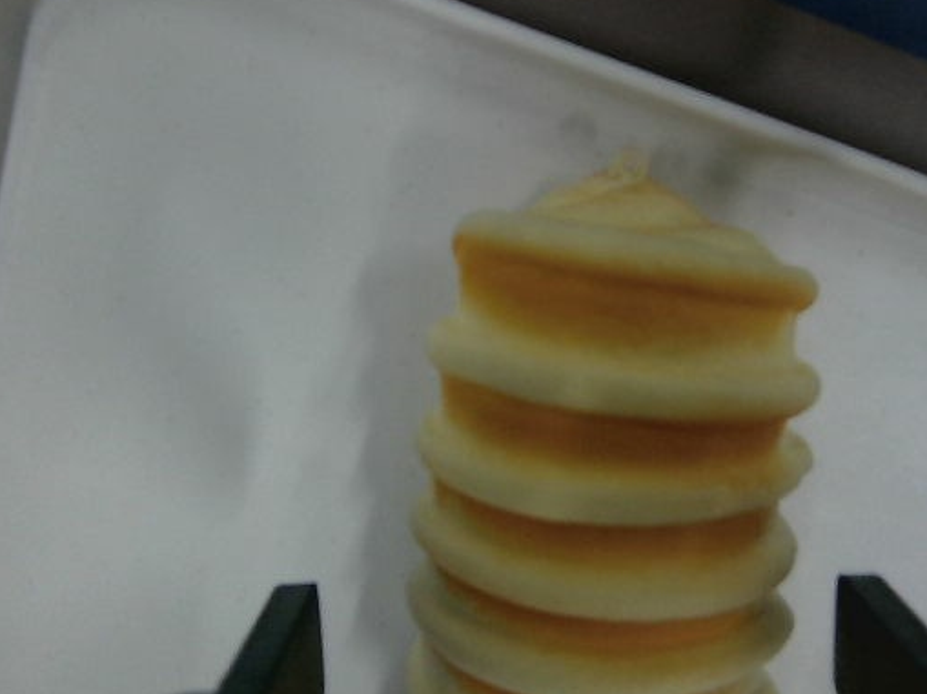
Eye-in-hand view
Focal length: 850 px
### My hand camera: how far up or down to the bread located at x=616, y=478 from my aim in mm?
37 millimetres up.

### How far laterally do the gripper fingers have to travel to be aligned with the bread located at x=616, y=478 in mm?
3 millimetres right.

